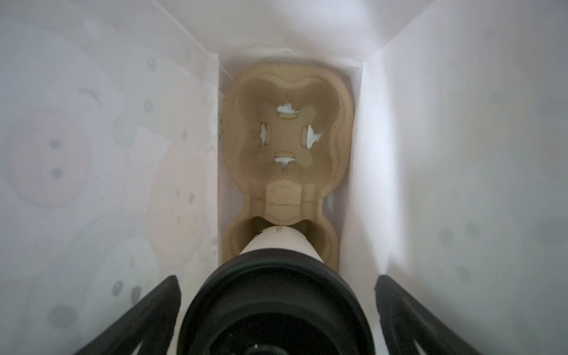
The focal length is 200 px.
Hand cam up/down from the gripper axis for the pulp carrier located at <289, 138>:
up
the pulp carrier located at <289, 138> along-axis offset from the fingertips (centimeters):
10
